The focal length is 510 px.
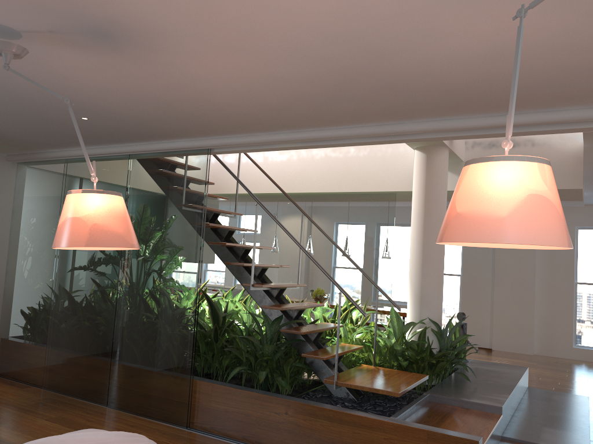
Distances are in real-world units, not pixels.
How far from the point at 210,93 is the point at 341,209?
139 inches

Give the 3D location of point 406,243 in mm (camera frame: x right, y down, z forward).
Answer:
(2297, 440, 10692)

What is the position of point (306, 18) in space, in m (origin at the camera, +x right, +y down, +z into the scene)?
(0.04, -0.80, 2.03)

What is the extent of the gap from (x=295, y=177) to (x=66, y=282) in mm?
2949

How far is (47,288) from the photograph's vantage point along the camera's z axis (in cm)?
517

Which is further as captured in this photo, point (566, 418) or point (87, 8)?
point (566, 418)

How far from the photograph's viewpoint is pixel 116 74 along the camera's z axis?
281cm

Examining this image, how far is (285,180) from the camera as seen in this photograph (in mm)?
6614

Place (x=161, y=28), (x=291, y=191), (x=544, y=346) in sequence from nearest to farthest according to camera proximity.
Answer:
(x=161, y=28)
(x=291, y=191)
(x=544, y=346)

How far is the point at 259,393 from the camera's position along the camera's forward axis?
3.88m

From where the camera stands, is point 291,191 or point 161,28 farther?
point 291,191

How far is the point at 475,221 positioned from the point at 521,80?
1.52m

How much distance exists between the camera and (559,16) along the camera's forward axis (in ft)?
6.18

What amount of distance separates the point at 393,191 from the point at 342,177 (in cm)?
67

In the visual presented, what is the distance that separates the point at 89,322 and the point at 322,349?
2.21 meters

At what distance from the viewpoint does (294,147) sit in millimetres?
3958

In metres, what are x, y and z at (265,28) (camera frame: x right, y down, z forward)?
(-0.13, -0.81, 2.13)

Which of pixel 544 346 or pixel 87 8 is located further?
pixel 544 346

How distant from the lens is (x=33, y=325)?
522 cm

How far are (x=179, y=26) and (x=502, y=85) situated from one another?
160cm

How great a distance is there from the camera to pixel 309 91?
287cm

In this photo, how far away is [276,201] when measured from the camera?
6825 mm

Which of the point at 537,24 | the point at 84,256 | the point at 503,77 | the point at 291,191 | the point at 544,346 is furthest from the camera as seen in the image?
the point at 544,346
